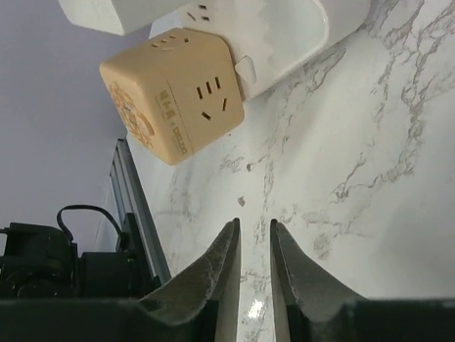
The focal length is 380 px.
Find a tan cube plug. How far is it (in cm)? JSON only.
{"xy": [174, 89], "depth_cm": 19.6}
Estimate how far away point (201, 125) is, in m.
0.216
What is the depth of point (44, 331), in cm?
3.2
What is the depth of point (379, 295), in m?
0.163
